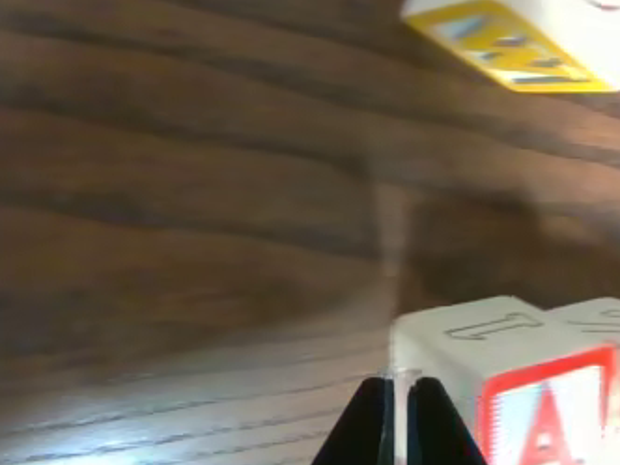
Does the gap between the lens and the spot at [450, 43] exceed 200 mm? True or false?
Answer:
False
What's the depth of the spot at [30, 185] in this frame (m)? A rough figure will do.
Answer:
Approx. 0.09 m
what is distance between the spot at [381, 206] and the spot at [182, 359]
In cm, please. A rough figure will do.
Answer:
Approx. 4 cm
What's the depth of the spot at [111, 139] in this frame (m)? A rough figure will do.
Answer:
Approx. 0.10 m
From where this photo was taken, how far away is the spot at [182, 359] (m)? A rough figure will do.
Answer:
Approx. 0.11 m
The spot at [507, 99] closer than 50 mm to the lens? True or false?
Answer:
False
